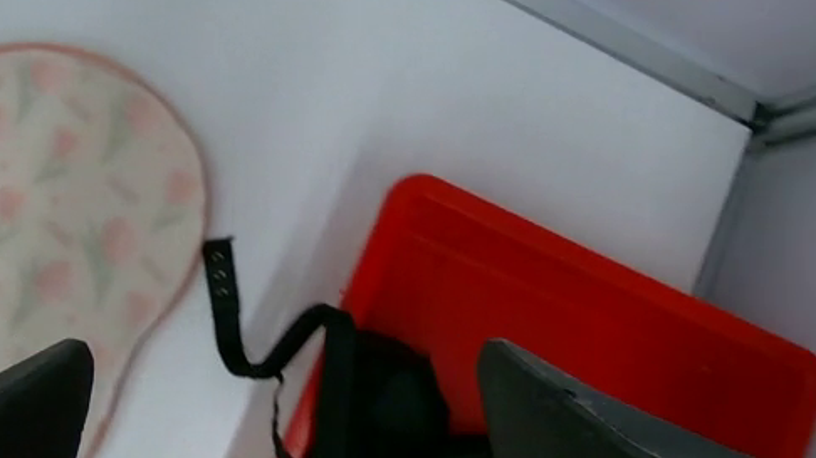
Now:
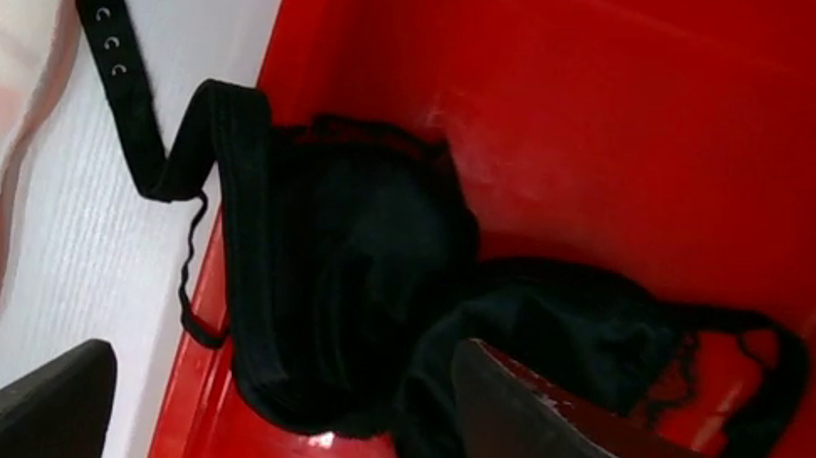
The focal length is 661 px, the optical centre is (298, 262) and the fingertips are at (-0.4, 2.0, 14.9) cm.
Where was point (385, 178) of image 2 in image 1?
[397, 375]
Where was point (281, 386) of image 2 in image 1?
out of view
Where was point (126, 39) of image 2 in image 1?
[229, 274]
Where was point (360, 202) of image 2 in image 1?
[382, 386]
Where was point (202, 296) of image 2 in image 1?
[291, 436]
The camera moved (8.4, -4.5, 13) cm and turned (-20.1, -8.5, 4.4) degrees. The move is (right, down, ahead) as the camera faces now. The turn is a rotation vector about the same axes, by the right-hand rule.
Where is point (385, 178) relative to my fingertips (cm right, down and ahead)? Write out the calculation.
Same point in image 1: (397, 375)
Lens distortion: small
With the camera's turn undone = (397, 375) rotated by (20.1, 8.5, -4.4) degrees = (502, 128)
Shift in x = 502 − 385 = 117 px
Pixels from centre = 502 − 298 = 204 px
Depth = (focal length × move right − pixels from centre × move ahead) ÷ shift = (661 × 8.4 − 204 × 13) ÷ 117 = (5552.4 − 2652) ÷ 117 = 2900.4 ÷ 117 = 24.8 cm
Right of the camera = (x − centre x) × depth ÷ focal length = (385 − 298) × 24.8 ÷ 661 = 3.3 cm
Down from the camera = (y − centre y) × depth ÷ focal length = (178 − 262) × 24.8 ÷ 661 = -3.2 cm
Offset = (right, down, depth) − fingertips = (3.3, -3.2, 24.8) − (-0.4, 2.0, 14.9) = (3.7, -5.2, 9.9) cm
Between the fingers? no
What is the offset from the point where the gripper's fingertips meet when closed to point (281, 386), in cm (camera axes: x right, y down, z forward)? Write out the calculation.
Same point in image 1: out of view, so can't triangulate
Depth ≈ 24.3 cm
Right of the camera = (x − centre x) × depth ÷ focal length = (281 − 298) × 24.3 ÷ 661 = -0.6 cm
Down from the camera = (y − centre y) × depth ÷ focal length = (386 − 262) × 24.3 ÷ 661 = 4.6 cm
Offset = (right, down, depth) − fingertips = (-0.6, 4.6, 24.3) − (-0.4, 2.0, 14.9) = (-0.2, 2.6, 9.4) cm
Between the fingers? no
